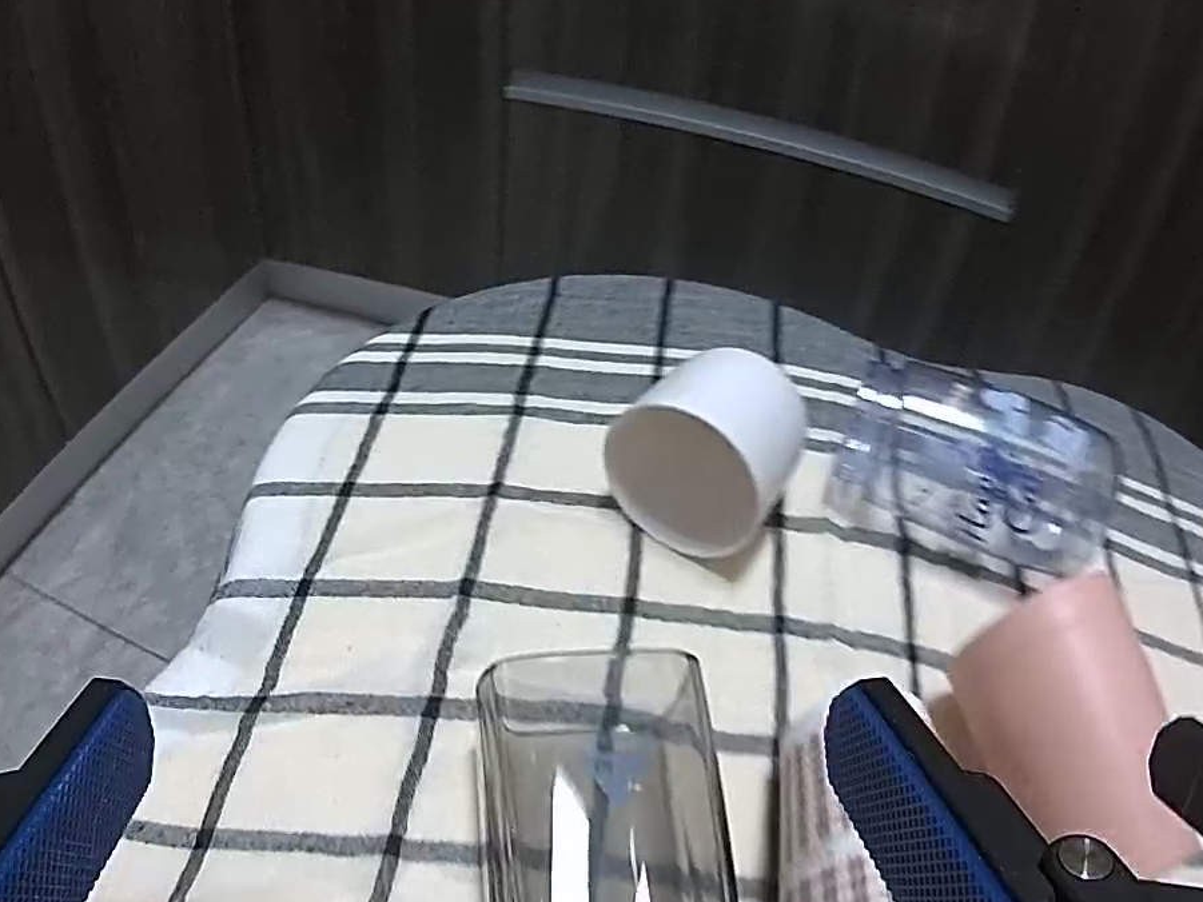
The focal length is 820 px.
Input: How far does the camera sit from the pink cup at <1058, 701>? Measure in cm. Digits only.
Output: 21.0
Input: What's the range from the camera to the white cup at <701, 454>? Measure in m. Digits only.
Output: 0.292
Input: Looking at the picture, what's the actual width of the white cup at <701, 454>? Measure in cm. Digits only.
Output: 8.4
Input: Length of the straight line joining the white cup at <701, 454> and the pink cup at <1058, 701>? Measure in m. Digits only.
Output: 0.156
